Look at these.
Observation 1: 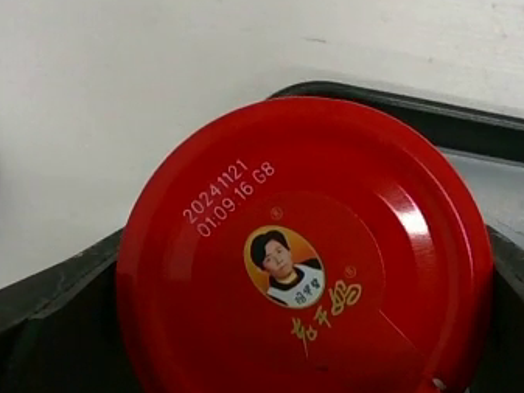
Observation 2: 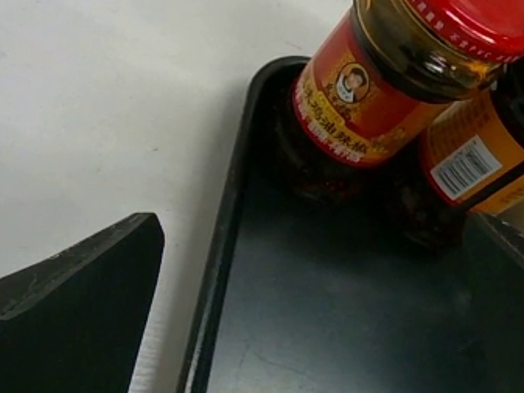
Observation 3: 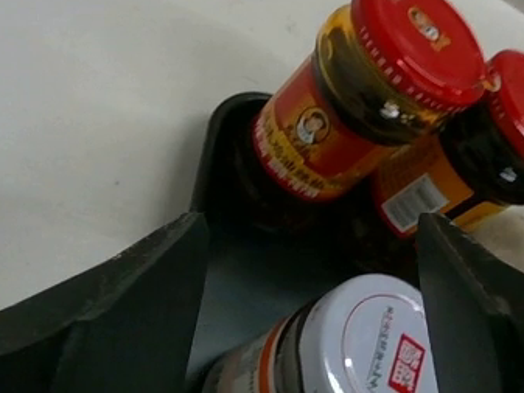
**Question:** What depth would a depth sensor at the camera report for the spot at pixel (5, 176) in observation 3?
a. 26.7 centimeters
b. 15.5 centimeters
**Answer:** a

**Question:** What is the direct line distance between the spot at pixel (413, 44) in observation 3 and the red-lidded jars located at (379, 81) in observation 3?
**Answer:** 1.9 centimeters

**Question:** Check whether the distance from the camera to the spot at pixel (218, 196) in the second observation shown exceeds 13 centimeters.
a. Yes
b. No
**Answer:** a

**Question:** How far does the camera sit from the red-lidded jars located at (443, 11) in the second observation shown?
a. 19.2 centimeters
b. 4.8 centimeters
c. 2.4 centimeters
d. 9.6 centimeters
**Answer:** a

